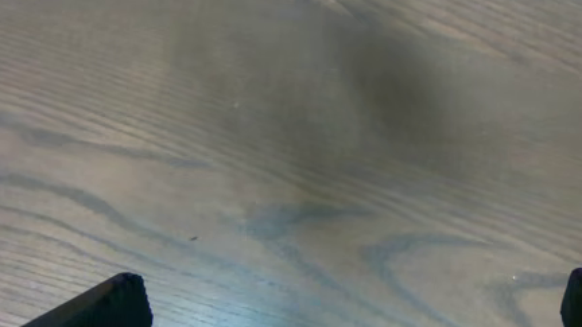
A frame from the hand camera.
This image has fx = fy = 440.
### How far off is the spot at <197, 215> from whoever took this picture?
36.8 cm from the camera.

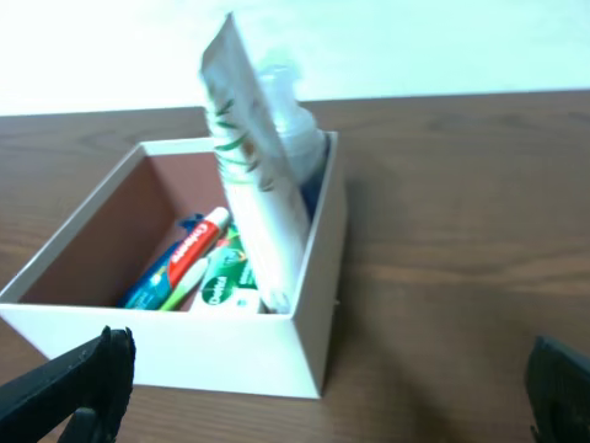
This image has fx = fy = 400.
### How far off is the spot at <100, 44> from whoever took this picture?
63.3 cm from the camera.

